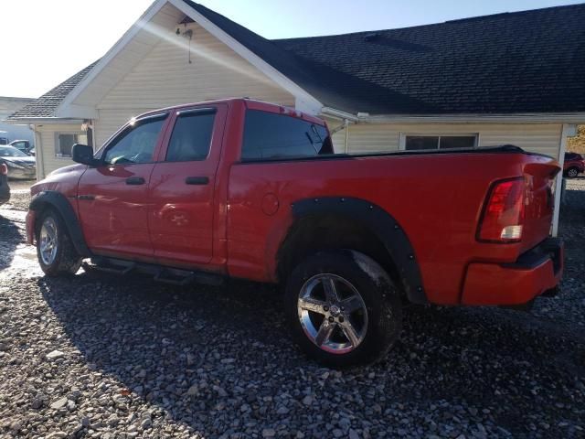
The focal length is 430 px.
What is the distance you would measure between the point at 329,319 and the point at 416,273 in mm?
714

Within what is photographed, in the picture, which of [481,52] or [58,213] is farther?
[481,52]

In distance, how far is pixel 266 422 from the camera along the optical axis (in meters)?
2.48

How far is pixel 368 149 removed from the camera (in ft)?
35.4

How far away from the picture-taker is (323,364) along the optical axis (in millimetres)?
3062

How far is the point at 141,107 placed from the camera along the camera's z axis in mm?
11398

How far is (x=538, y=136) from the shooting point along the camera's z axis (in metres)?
9.16

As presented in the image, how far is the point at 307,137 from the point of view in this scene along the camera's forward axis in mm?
4449

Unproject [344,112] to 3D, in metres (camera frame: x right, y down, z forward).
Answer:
(1.10, -2.30, 9.12)

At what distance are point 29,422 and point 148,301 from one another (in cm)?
200

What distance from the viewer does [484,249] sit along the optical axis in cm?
253

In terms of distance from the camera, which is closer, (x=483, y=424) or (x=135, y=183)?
(x=483, y=424)

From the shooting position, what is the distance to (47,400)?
270 centimetres

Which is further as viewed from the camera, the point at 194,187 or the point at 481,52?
the point at 481,52

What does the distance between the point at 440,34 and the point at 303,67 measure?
168 inches

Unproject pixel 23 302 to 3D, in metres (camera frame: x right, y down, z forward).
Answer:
(-2.78, 0.85, 4.40)

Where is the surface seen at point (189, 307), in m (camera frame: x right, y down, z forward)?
(-1.03, 0.89, 4.29)

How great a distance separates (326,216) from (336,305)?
24.9 inches

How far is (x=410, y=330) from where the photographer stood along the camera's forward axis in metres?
3.75

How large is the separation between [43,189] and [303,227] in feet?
11.9

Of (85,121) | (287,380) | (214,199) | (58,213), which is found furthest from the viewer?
(85,121)

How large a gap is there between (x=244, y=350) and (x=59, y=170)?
3.40 meters

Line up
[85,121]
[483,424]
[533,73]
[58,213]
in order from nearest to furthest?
1. [483,424]
2. [58,213]
3. [533,73]
4. [85,121]
